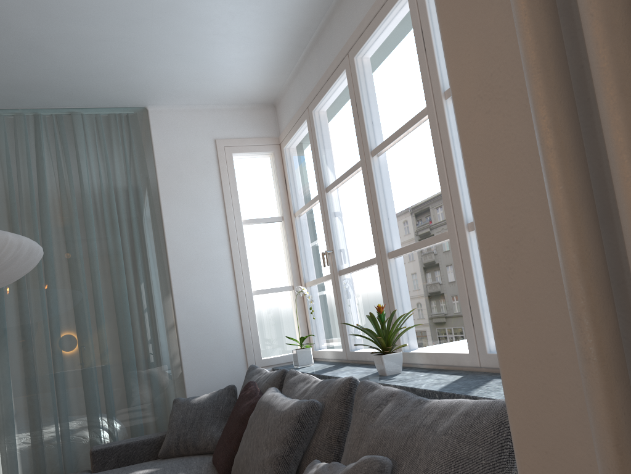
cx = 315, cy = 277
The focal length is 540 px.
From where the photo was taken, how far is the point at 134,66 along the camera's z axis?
10.9 ft

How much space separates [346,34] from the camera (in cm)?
290

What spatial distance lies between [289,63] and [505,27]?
3.37 metres

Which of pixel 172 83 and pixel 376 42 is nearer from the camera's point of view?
pixel 172 83

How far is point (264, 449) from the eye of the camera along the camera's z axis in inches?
82.2

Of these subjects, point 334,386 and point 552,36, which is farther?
point 334,386

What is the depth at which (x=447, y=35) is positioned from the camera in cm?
53

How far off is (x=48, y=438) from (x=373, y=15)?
10.2ft

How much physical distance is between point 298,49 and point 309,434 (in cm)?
246

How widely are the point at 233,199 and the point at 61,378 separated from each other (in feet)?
5.52

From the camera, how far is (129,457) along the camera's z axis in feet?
10.7

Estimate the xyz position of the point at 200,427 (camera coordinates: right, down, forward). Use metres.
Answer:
(-0.67, 0.87, 3.18)

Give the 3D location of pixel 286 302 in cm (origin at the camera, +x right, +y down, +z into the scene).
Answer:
(-168, 141, 3199)

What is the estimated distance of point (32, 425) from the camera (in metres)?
3.43

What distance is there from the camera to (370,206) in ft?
9.37

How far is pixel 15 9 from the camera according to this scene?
2.61 m

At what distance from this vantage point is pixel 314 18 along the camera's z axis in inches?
122

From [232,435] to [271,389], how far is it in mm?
341

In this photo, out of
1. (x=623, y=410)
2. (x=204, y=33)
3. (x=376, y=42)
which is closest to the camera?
(x=623, y=410)

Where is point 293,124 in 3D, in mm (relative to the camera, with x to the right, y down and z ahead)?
(-158, -1081, 3838)

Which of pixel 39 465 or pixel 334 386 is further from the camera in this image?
pixel 39 465

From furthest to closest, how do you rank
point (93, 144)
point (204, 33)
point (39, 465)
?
point (93, 144), point (39, 465), point (204, 33)

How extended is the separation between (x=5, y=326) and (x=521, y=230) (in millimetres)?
3685
